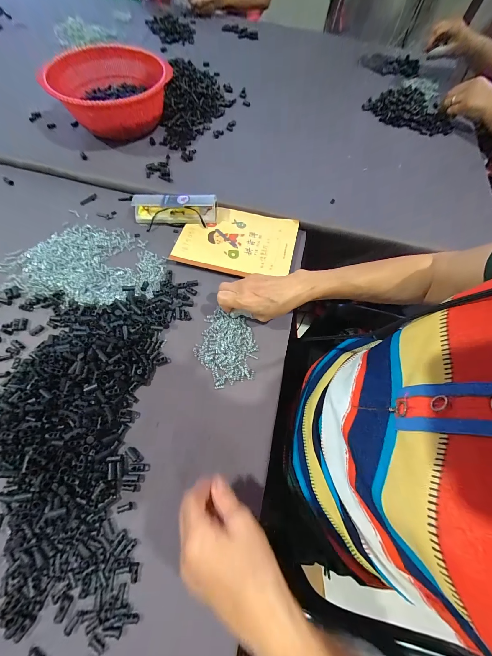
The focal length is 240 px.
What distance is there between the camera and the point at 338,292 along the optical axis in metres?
0.339

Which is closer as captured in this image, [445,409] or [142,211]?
[445,409]

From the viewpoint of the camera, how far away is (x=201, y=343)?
36.7cm

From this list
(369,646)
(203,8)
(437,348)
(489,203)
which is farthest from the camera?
(203,8)

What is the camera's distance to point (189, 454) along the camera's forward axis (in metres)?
0.315

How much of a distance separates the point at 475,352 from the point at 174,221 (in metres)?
0.469

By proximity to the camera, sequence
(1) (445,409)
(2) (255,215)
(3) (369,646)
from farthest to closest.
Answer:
(2) (255,215)
(3) (369,646)
(1) (445,409)

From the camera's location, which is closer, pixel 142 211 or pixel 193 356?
pixel 193 356

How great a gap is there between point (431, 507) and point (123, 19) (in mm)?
1421

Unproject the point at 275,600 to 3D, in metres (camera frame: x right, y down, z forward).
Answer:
(0.021, 0.198, 0.175)

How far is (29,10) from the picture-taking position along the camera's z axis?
2.573 ft

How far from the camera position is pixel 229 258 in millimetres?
418

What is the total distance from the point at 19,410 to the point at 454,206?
1.081 metres

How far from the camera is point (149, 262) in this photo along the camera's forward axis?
0.418m

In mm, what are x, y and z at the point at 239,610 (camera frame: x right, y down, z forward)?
(-4, 193, 165)

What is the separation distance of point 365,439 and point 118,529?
297mm

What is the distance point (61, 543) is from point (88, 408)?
0.141 metres

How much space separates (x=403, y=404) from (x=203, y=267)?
1.132 ft

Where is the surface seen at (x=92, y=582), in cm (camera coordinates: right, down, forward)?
(-16.5, 27.2, 25.8)

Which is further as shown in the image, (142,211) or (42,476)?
(142,211)

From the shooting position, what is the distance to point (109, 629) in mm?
246

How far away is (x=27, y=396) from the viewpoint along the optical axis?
0.993ft

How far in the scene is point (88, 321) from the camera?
357mm
